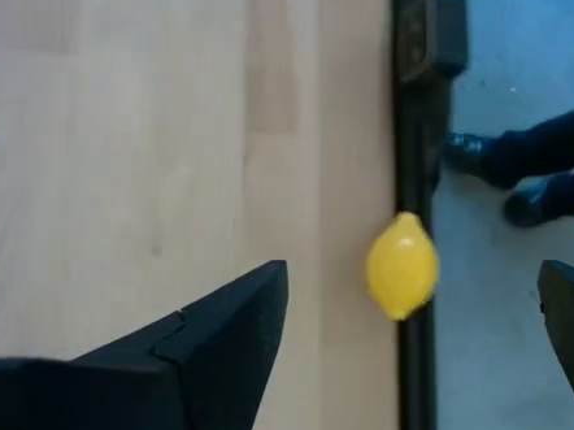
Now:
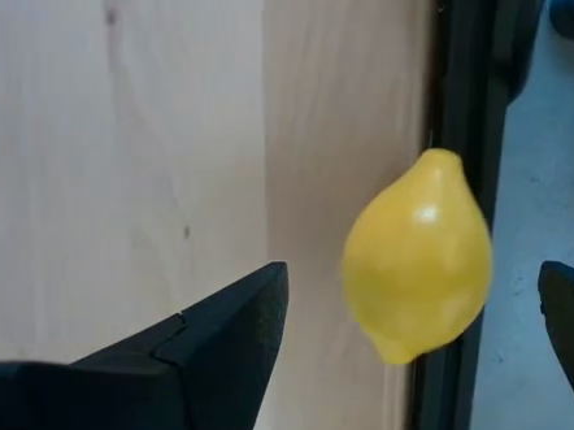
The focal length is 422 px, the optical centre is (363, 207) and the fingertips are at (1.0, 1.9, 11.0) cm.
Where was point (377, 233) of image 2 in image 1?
[381, 251]
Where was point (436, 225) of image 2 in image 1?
[411, 247]
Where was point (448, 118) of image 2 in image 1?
[408, 204]
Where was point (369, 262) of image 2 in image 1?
[379, 265]
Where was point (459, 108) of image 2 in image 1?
[412, 199]
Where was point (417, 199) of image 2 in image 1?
[401, 234]
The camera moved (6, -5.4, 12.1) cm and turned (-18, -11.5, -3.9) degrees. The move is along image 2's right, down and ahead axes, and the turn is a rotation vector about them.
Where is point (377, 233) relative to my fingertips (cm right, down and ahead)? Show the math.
In image 1: (381, 251)
Lens distortion: small
Corrected for the turn = (381, 251) rotated by (18, 11.5, 3.9) degrees = (471, 120)
Parallax in y = 120 - 233 = -113 px
Pixels from centre = 120 - 207 = -87 px
Depth = (focal length * move down - pixels from centre * move ahead) / parallax = (422 * (-5.4) - (-87) * 12.1) / (-113) = (-2278.8 - (-1052.7)) / (-113) = -1226.1 / (-113) = 10.9 cm
Right of the camera = (x - centre x) * depth / focal length = (377 - 363) * 10.9 / 422 = 0.4 cm
Down from the camera = (y - centre y) * depth / focal length = (233 - 207) * 10.9 / 422 = 0.7 cm
From the fingertips = (right, down, depth) - fingertips = (0.4, 0.7, 10.9) - (1.0, 1.9, 11.0) = (-0.6, -1.2, -0.1) cm
Between the fingers? maybe
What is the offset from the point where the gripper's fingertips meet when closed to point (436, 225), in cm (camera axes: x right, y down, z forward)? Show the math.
In image 1: (411, 247)
Lens distortion: small
Corrected for the turn = (411, 247) rotated by (18, 11.5, 3.9) degrees = (504, 118)
Parallax in y = 118 - 225 = -107 px
Pixels from centre = 118 - 207 = -89 px
Depth = (focal length * move down - pixels from centre * move ahead) / parallax = (422 * (-5.4) - (-89) * 12.1) / (-107) = (-2278.8 - (-1076.9)) / (-107) = -1201.9 / (-107) = 11.2 cm
Right of the camera = (x - centre x) * depth / focal length = (436 - 363) * 11.2 / 422 = 1.9 cm
Down from the camera = (y - centre y) * depth / focal length = (225 - 207) * 11.2 / 422 = 0.5 cm
From the fingertips = (right, down, depth) - fingertips = (1.9, 0.5, 11.2) - (1.0, 1.9, 11.0) = (0.9, -1.4, 0.2) cm
Between the fingers? maybe
